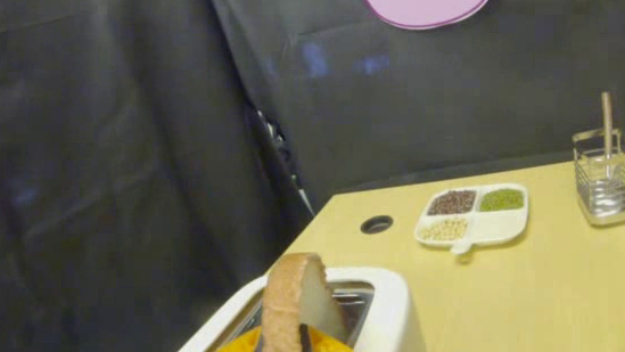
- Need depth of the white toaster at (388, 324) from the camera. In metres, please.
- The camera sees the white toaster at (388, 324) at a depth of 0.18 m.
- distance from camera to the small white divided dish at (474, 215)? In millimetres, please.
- Measured from the camera, the small white divided dish at (474, 215) is 513 mm away.
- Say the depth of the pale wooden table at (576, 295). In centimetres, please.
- Measured from the camera, the pale wooden table at (576, 295) is 30 cm away.
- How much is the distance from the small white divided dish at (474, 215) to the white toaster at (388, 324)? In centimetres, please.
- A string stretched from the small white divided dish at (474, 215) to the white toaster at (388, 324) would measure 39 cm.
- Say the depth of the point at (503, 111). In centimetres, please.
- Looking through the camera, the point at (503, 111) is about 69 cm away.
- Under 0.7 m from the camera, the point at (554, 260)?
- Yes
